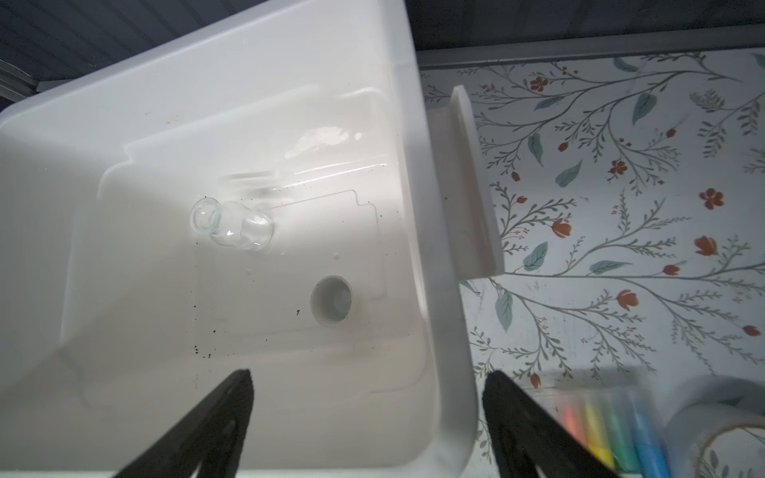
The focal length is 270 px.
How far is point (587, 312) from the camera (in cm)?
23.5
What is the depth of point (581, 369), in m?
0.228
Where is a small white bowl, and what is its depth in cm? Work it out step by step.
Pixel: (331, 302)
Endpoints: (310, 300), (352, 300)
Size in the image = 352 - 310 = 42 px
True size: about 4.5 cm
Distance = focal length * true size / size in the image = 270 * 4.5 / 42 = 28.9 cm
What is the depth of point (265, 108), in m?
0.217
